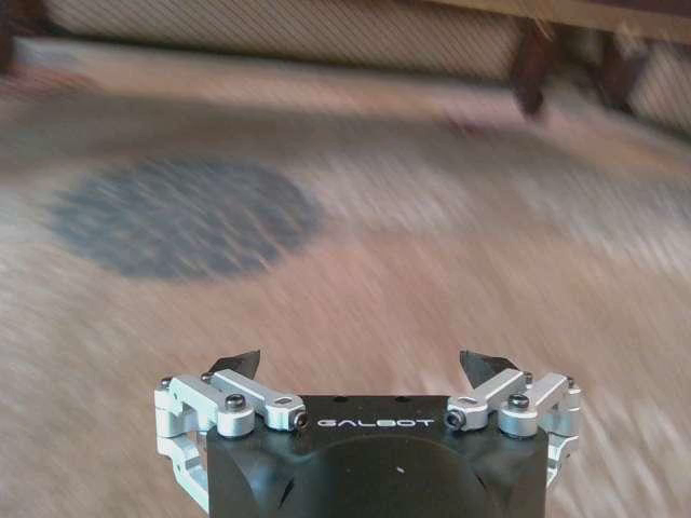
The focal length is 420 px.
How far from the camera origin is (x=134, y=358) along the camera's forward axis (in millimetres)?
377

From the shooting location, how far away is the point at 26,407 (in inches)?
12.70

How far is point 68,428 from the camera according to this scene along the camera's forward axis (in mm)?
314

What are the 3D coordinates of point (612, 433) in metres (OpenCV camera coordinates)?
(0.249, 0.157, 0.382)

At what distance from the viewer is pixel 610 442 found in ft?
1.22

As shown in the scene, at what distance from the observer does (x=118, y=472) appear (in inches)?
11.56

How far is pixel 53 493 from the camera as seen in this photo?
27.7 cm

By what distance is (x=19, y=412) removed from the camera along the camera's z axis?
0.32m

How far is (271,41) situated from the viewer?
1.55 m

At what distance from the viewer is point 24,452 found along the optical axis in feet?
0.97

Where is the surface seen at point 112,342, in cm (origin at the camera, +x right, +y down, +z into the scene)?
(-20.9, 7.4, 38.6)
